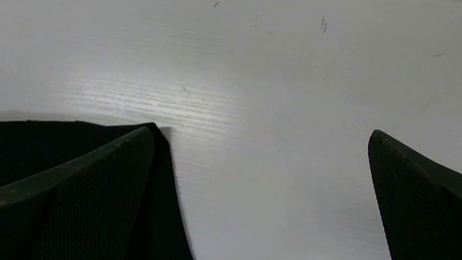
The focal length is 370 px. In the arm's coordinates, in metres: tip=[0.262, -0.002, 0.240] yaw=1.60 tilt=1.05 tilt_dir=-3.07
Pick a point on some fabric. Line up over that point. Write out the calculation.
Fabric: at (5, 153)
Spot straight below the gripper: (283, 148)
Gap right in the image ~ -0.281 m
Gap up in the image ~ -0.009 m
Image right, in the arm's axes = (cos(yaw), sin(yaw)) = (cos(1.60), sin(1.60)) = (-0.029, 1.000)
Image up, in the arm's axes = (-sin(yaw), cos(yaw)) = (-1.000, -0.029)
Move = gap right * image right + gap up * image up = -0.281 * (-0.029, 1.000) + (-0.009) * (-1.000, -0.029) = (0.017, -0.281) m
Target = tip + move = (0.262, -0.002) + (0.017, -0.281) = (0.279, -0.283) m
Distance to move = sqrt(0.017**2 + (-0.281)**2) = 0.282 m
Lined up before the move (within 0.02 m)? 0.282 >= 0.02, so no
